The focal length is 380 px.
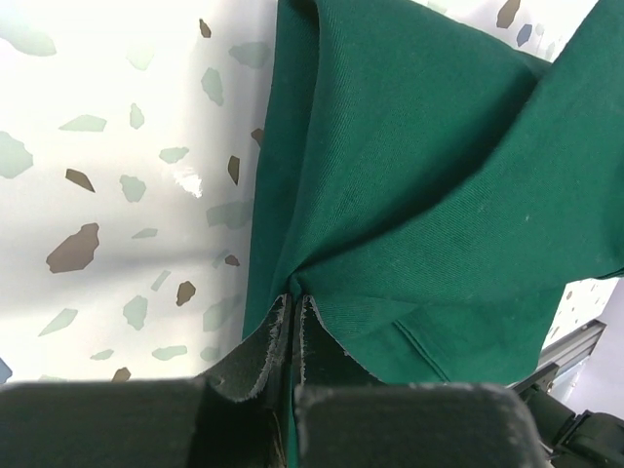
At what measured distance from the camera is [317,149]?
0.416 feet

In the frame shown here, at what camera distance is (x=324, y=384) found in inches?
1.33

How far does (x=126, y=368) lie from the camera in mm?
170

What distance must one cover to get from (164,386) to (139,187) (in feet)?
0.41

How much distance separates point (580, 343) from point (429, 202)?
2.342ft

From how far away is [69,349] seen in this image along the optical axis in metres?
0.15

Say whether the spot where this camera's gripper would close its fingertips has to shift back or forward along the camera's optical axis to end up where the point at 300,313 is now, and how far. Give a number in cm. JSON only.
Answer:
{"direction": "back", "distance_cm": 2.8}

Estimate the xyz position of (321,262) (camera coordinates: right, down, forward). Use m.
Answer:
(0.001, 0.009, 0.141)

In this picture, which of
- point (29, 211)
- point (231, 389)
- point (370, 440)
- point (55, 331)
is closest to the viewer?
point (370, 440)

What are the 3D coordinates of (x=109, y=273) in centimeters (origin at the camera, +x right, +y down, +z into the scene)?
(-8.2, 1.4, 14.9)

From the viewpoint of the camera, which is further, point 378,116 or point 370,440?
point 378,116

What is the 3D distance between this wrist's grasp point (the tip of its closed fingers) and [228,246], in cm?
4.7

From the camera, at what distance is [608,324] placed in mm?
719

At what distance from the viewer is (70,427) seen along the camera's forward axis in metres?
0.03

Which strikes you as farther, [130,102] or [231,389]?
[130,102]

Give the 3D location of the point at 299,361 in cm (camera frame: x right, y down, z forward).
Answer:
(-0.4, 2.8, 8.4)

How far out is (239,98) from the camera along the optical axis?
151 millimetres

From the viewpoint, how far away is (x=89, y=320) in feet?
0.50

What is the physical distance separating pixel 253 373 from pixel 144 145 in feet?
0.33

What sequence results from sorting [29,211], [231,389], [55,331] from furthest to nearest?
[55,331] → [29,211] → [231,389]

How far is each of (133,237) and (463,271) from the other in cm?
13.7

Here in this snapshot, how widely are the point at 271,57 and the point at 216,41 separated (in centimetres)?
2.3

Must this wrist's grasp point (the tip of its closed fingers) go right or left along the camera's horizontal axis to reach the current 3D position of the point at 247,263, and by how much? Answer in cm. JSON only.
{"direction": "left", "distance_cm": 2.7}

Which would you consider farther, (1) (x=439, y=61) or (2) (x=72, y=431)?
(1) (x=439, y=61)

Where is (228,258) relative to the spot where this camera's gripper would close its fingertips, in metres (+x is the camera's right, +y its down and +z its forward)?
(-0.034, -0.014, 0.030)

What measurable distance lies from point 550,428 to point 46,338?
0.60 meters

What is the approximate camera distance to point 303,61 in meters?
0.14
